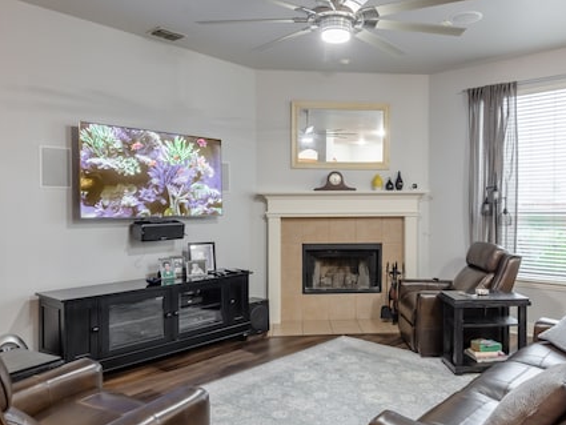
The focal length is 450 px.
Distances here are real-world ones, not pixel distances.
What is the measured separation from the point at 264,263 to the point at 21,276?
2.45 m

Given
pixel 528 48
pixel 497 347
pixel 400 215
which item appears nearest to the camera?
pixel 497 347

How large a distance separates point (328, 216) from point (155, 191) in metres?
1.96

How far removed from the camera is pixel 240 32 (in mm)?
4184

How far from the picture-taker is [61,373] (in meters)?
2.22

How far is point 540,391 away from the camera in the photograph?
1.36 metres

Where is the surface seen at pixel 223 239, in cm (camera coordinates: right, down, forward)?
(-65, 30, 513)

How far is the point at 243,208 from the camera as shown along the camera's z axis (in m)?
5.33

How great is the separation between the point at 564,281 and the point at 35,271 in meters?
4.83

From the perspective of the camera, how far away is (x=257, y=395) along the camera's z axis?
317cm

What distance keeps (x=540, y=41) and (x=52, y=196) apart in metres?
4.61

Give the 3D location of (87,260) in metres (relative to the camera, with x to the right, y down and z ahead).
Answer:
(-1.67, 0.41, 4.12)

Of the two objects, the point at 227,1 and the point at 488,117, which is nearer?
the point at 227,1

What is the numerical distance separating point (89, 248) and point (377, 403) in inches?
108

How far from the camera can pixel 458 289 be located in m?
4.21

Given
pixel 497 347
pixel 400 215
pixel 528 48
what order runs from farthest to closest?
pixel 400 215
pixel 528 48
pixel 497 347

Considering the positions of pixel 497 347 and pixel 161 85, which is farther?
pixel 161 85

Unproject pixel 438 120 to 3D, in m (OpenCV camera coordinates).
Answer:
(1.88, -1.11, 5.26)

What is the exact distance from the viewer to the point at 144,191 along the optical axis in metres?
4.33

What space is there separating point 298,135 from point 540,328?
3.36m

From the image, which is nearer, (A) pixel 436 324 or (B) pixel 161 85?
(A) pixel 436 324

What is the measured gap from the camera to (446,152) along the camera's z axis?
5184mm

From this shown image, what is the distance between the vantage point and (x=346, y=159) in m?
5.36
